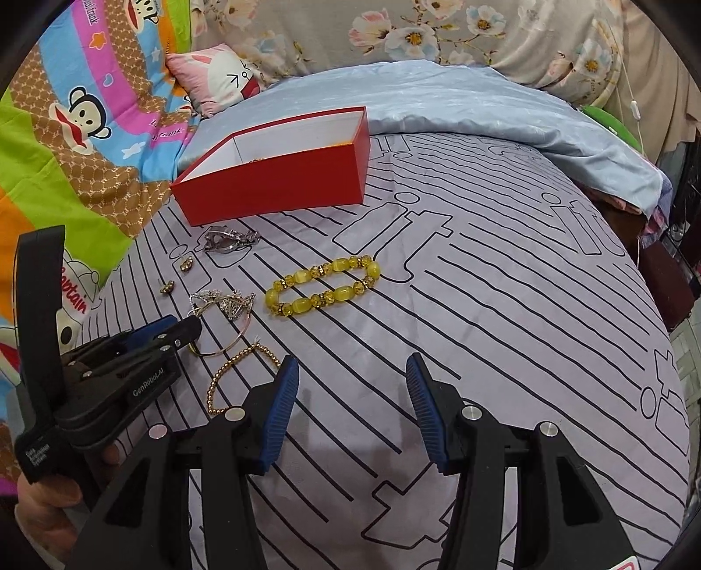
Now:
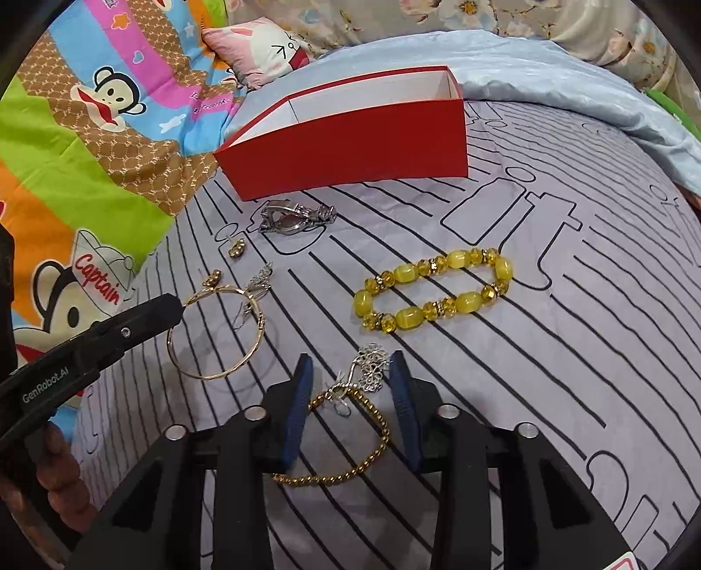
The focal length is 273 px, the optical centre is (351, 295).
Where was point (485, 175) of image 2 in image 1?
[377, 201]
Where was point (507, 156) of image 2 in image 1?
[400, 183]
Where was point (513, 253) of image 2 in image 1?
[384, 258]
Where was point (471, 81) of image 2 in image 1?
[389, 117]
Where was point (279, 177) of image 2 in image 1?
[220, 207]
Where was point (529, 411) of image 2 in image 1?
[386, 364]
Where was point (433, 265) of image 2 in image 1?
[321, 270]
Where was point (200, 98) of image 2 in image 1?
[158, 126]
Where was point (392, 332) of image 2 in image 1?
[290, 316]
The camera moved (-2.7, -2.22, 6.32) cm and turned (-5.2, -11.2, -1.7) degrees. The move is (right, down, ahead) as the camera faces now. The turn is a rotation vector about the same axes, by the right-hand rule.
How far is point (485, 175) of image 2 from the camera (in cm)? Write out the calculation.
Match in image 1: (377, 201)
Lens distortion: too large to triangulate
Depth by eye ~ 18.1 cm
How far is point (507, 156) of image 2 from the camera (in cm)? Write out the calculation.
Match in image 1: (400, 183)
Lens distortion: too large to triangulate
Depth by eye ~ 19.0 cm
